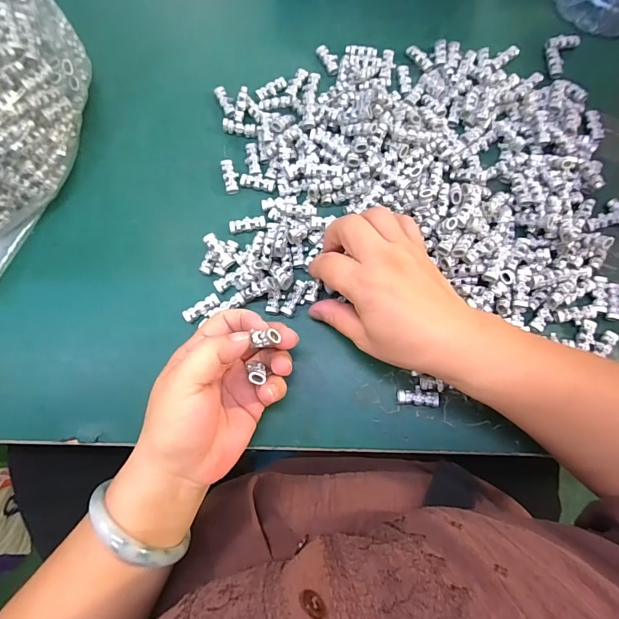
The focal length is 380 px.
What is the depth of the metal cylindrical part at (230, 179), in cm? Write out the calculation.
Edge pixels: (228, 159), (232, 194)
Real size ≈ 3.1 cm
Size in the image = √((232 − 228)² + (194 − 159)²) = 35 px
Distance from the camera = focal length × real size / size in the image = 380 × 3.1 / 35 = 33.7 cm
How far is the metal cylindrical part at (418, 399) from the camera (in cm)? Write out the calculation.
Edge pixels: (396, 396), (439, 400)
Real size ≈ 3.3 cm
Size in the image = √((439 − 396)² + (400 − 396)²) = 43 px
Distance from the camera = focal length × real size / size in the image = 380 × 3.3 / 43 = 29.2 cm
